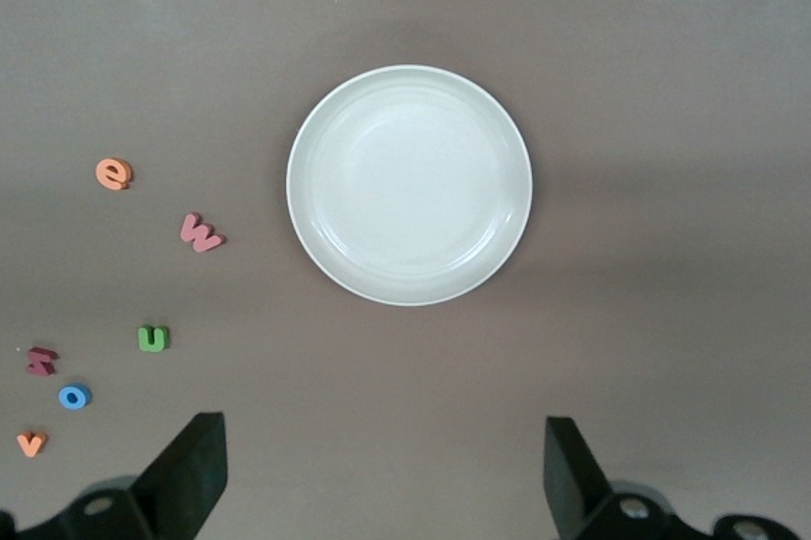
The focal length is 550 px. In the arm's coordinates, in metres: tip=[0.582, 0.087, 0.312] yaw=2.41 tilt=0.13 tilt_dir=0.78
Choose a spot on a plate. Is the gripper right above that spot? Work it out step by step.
Plate: pixel (409, 183)
Spot straight below the gripper: (412, 212)
Offset right in the image ≈ -0.001 m
Offset up in the image ≈ 0.026 m
Image right, in the arm's axes = (cos(yaw), sin(yaw)) = (cos(2.41), sin(2.41)) = (-0.744, 0.668)
Image up, in the arm's axes = (-sin(yaw), cos(yaw)) = (-0.668, -0.744)
Move = offset right × image right + offset up × image up = -0.001 × (-0.744, 0.668) + 0.026 × (-0.668, -0.744) = (-0.017, -0.020) m
Goal = tip + move = (0.582, 0.087) + (-0.017, -0.020) = (0.565, 0.067) m
Distance to move = √((-0.017)² + (-0.020)²) = 0.026 m
Lined up (within 0.02 m)? 0.026 ≥ 0.02, so no
